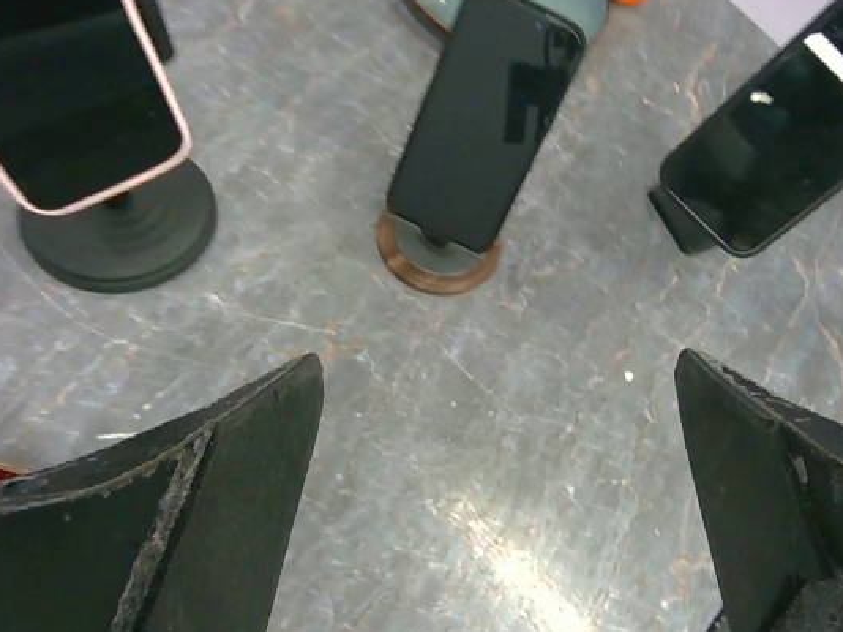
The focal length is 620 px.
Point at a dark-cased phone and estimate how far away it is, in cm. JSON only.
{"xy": [87, 119], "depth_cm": 25.9}
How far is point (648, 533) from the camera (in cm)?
41.5
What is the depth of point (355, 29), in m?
0.534
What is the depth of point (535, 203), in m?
0.509
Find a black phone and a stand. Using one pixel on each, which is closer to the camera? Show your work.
Black phone: pixel (512, 56), depth ≈ 34.9 cm
Stand: pixel (434, 267), depth ≈ 44.4 cm
Depths: 34.9 < 44.4
Closer: black phone
